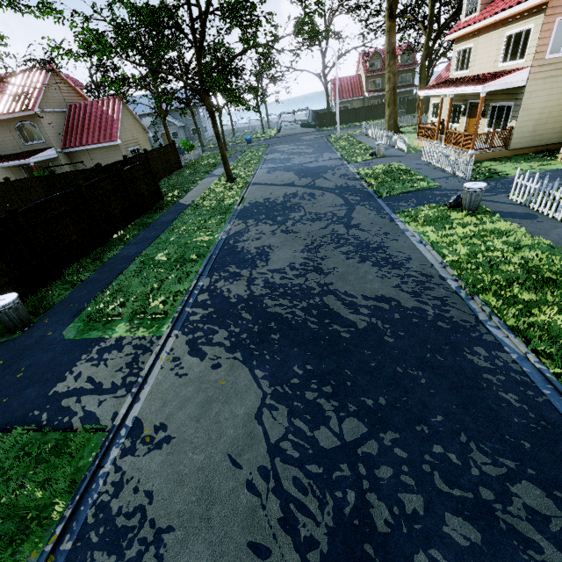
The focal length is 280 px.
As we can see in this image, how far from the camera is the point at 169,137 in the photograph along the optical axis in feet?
94.5

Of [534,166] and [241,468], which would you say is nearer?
[241,468]

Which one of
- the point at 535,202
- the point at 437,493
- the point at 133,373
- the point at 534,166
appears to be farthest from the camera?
the point at 534,166

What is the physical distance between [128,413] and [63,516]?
1.50 m

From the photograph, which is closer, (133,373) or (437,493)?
(437,493)

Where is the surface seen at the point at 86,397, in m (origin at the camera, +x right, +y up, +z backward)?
(-3.69, -2.20, -5.32)

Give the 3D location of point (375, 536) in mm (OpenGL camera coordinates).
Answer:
(1053, -2846, -3135)

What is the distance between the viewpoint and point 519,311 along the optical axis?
5508 millimetres

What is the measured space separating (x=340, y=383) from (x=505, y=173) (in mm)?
13765

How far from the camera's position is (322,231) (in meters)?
10.5

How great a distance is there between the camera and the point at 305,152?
89.8 ft

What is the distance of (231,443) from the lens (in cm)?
425

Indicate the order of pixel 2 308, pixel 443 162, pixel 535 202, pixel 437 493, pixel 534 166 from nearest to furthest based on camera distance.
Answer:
pixel 437 493, pixel 2 308, pixel 535 202, pixel 534 166, pixel 443 162

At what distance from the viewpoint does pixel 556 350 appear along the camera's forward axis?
4.75 m

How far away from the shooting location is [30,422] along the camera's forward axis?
496cm

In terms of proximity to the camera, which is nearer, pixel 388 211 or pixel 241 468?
pixel 241 468

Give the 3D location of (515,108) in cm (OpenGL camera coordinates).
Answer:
(1172, 861, -1402)

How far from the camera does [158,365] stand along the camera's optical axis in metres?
5.86

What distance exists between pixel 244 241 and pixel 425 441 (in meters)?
8.48

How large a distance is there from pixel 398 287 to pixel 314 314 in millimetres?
2256

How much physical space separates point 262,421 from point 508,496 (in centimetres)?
319

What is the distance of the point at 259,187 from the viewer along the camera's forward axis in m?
17.8

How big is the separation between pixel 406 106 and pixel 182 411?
5438cm
